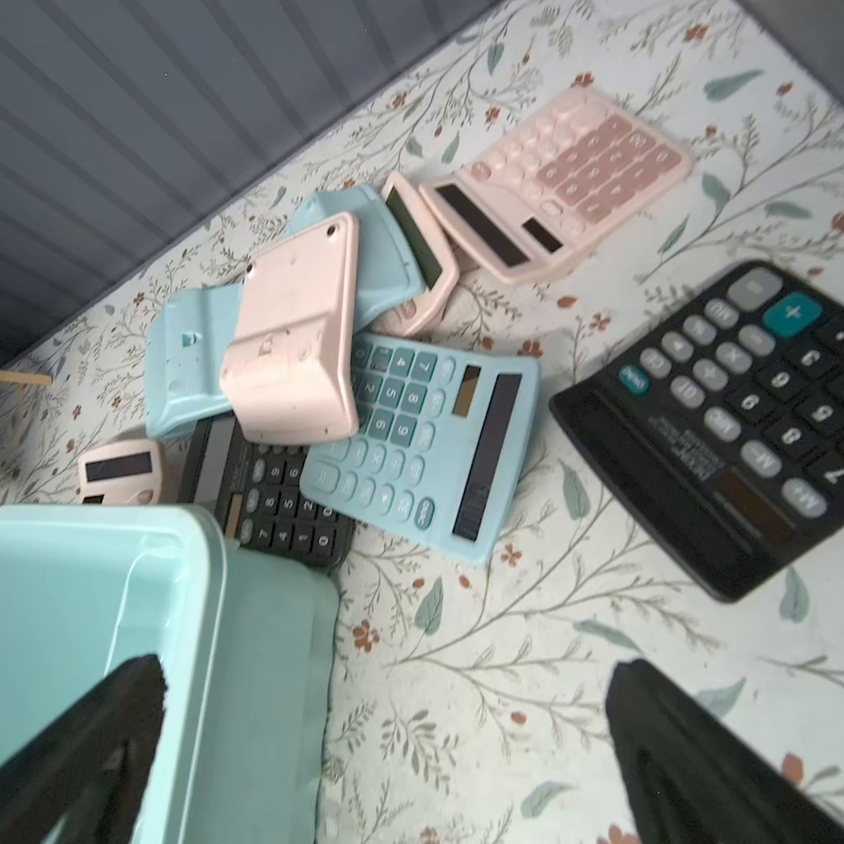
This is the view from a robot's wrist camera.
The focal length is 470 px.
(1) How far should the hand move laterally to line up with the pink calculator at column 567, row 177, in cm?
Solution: Just about 11.8 centimetres to the right.
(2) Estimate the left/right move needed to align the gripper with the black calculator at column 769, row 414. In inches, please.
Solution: For the black calculator at column 769, row 414: 7.3 inches to the right.
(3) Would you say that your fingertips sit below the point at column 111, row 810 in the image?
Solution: No.
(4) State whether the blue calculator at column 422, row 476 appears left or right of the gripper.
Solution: Right, I think.
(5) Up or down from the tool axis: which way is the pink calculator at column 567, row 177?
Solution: For pointing at the pink calculator at column 567, row 177, the required vertical shift in the gripper frame is up.
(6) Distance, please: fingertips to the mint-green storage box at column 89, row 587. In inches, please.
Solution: About 13.6 inches from the mint-green storage box at column 89, row 587.
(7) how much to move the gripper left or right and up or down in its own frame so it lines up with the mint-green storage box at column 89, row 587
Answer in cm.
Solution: The sideways and vertical offset from the gripper's axis to the mint-green storage box at column 89, row 587 is 22.4 centimetres to the left and 17.5 centimetres down.
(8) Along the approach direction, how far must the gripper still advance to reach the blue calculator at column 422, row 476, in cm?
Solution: 19.0 centimetres or so.
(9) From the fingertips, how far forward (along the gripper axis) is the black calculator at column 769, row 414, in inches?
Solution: Looks like 5.8 inches.
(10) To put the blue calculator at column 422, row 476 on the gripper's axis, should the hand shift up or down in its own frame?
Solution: For pointing at the blue calculator at column 422, row 476, the required vertical shift in gripper coordinates is down.
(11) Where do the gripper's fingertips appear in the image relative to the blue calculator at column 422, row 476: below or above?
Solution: The gripper's fingertips appear below the blue calculator at column 422, row 476 in the image.
